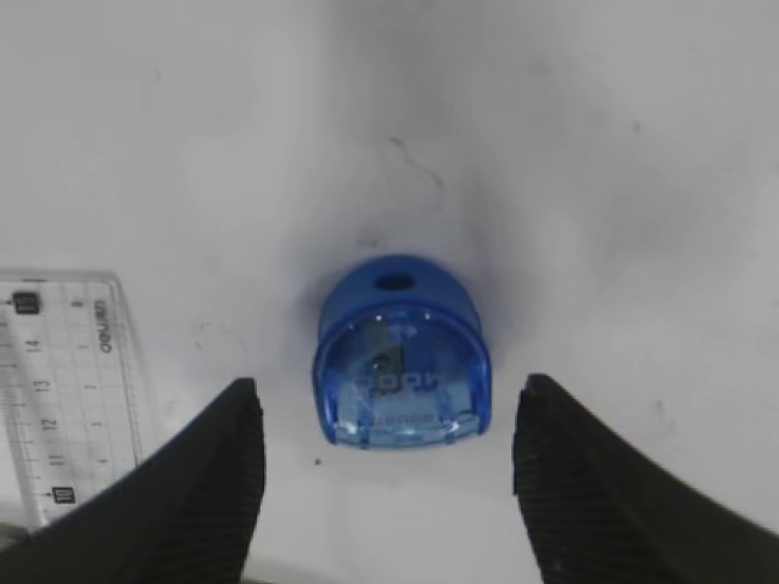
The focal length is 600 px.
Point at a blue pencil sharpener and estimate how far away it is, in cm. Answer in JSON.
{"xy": [403, 353], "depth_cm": 11.3}
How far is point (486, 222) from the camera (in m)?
0.122
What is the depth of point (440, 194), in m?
0.119
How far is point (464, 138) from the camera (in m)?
0.113
